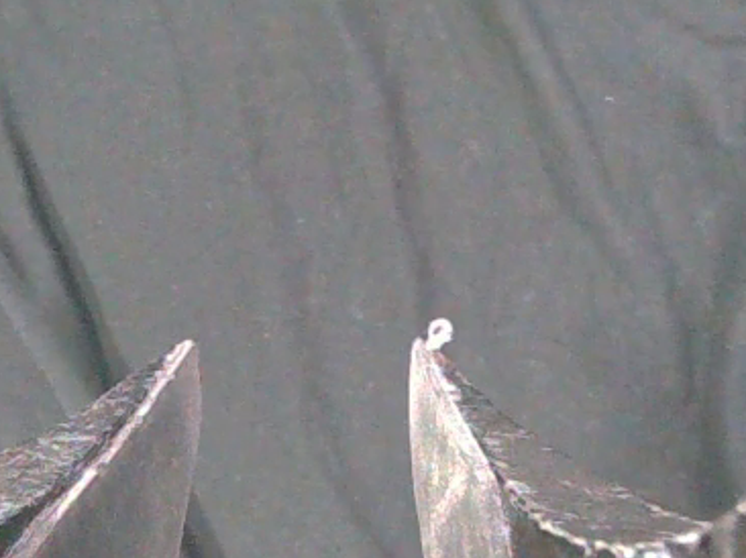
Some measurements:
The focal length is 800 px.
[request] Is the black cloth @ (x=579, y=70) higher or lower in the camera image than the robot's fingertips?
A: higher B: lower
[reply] A
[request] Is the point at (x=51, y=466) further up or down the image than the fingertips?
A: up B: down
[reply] B
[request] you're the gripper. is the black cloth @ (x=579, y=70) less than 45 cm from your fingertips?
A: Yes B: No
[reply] A
